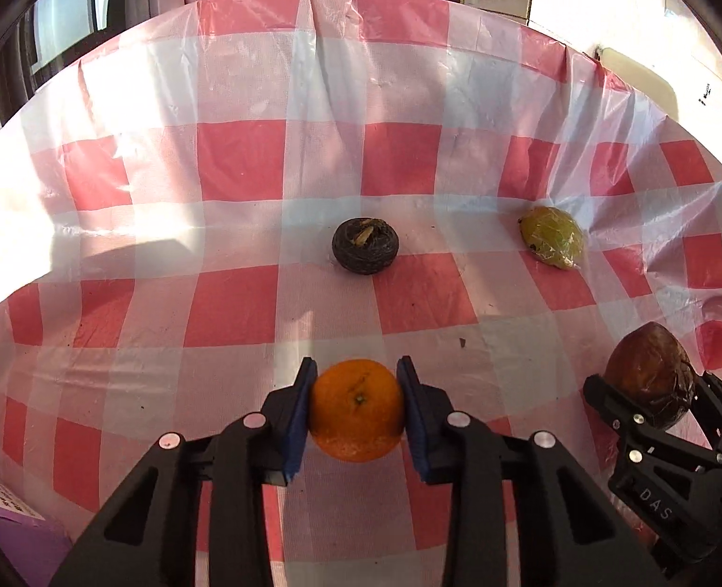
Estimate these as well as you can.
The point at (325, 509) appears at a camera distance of 0.100 meters.
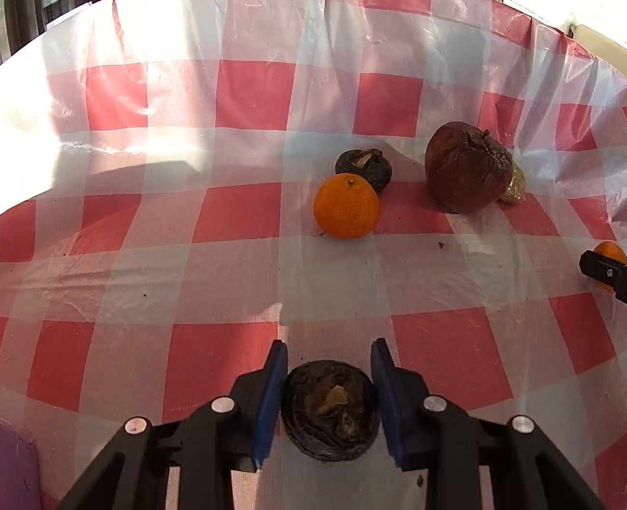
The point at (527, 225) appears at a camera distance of 0.193 meters.
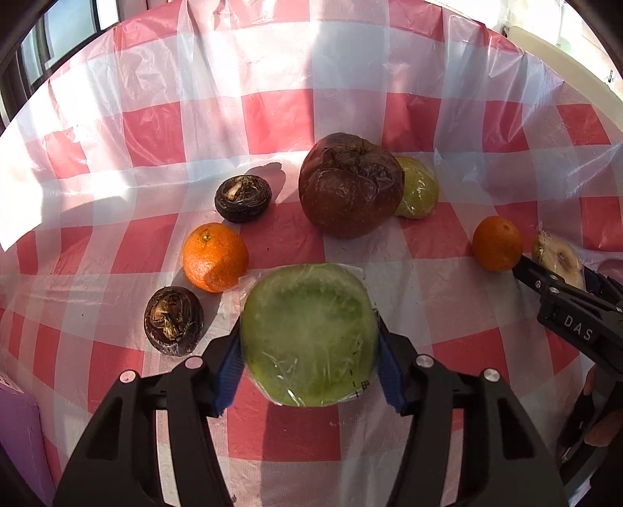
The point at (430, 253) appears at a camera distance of 0.151 meters.
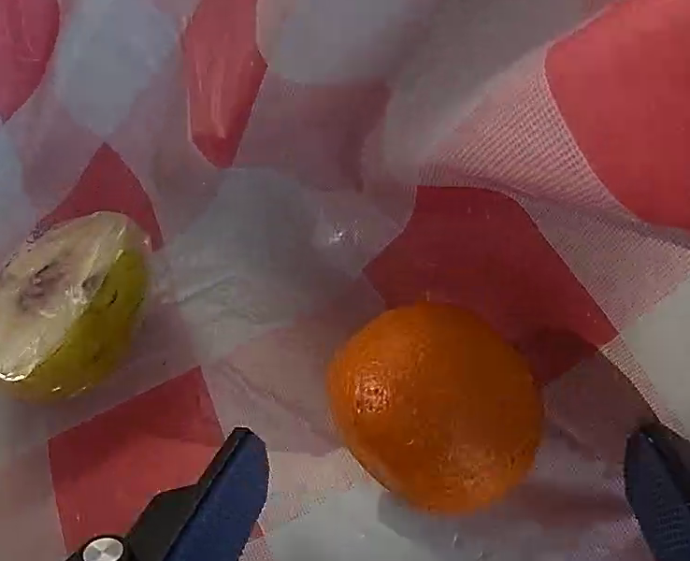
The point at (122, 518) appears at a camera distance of 0.138 meters.
